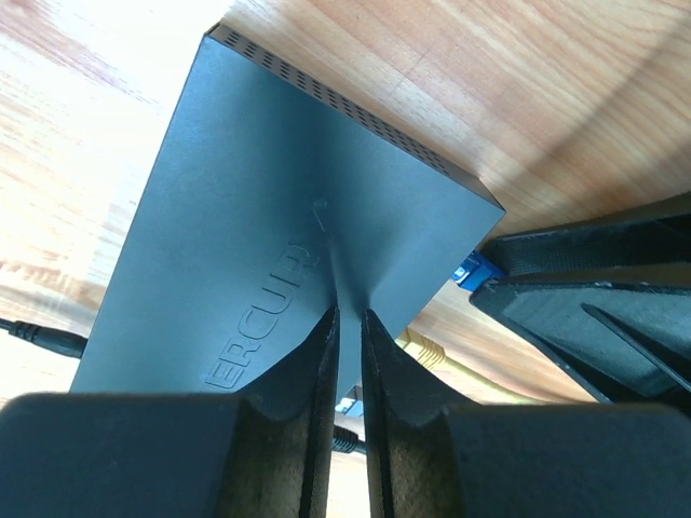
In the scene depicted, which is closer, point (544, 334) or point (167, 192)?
point (167, 192)

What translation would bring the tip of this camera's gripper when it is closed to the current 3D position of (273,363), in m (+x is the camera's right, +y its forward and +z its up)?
(-0.029, 0.010, -0.018)

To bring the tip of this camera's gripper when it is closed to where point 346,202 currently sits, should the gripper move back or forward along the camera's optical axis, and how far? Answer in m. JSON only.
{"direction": "back", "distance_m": 0.024}

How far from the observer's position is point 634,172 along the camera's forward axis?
159mm

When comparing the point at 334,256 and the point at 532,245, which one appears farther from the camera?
the point at 532,245

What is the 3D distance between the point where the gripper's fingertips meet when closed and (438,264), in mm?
37

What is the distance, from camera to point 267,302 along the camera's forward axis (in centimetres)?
14.1

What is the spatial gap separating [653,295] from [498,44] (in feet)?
0.291

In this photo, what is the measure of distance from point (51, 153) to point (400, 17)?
0.378 feet

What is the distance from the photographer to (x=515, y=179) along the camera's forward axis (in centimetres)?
15.5

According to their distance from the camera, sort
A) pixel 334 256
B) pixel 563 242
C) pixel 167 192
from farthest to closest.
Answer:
pixel 563 242 > pixel 334 256 > pixel 167 192

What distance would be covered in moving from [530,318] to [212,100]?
0.121m

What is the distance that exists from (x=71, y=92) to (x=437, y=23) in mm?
109

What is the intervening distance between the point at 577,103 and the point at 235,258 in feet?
0.407

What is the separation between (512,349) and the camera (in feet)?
0.691

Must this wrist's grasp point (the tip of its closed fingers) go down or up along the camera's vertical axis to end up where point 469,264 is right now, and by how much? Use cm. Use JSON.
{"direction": "up", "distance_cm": 1.9}

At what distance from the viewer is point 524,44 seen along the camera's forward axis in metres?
0.128

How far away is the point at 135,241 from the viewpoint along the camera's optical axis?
0.122 m

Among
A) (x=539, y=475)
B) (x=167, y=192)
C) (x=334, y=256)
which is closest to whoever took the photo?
(x=539, y=475)

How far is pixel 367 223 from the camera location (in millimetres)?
130

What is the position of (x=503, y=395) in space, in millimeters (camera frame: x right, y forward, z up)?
(84, 233, -74)

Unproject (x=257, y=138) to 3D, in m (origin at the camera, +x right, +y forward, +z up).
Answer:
(-0.025, 0.110, 0.032)

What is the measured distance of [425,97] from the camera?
135 millimetres

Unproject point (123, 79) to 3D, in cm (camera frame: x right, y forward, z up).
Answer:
(-6.7, 12.2, 5.3)

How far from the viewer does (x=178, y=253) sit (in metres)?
0.126

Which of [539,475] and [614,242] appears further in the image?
[614,242]

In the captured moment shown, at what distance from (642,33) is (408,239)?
97mm
